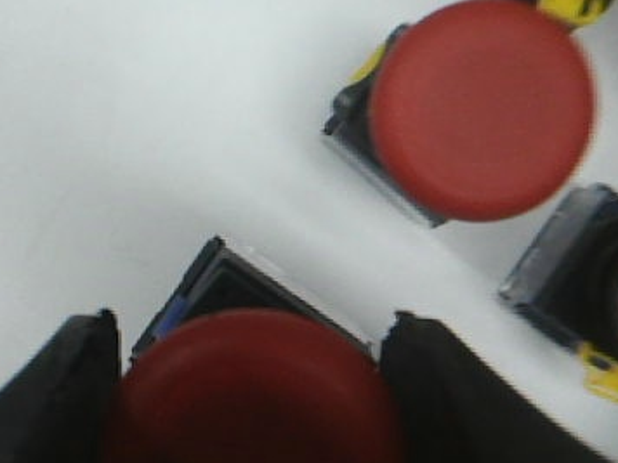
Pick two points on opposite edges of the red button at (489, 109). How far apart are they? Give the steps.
True size: about 3.7 cm
Endpoints: (370, 109), (592, 109)
Apparent size = 592 - 370 = 222 px
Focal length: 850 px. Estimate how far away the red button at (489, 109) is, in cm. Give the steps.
Depth = focal length * true size / apparent size = 850 * 3.7 / 222 = 14.2 cm
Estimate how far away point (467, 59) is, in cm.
14.4
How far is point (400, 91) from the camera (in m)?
0.144
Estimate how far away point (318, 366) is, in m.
0.105
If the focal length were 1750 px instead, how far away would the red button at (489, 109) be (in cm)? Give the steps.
Depth = focal length * true size / apparent size = 1750 * 3.7 / 222 = 29.2 cm
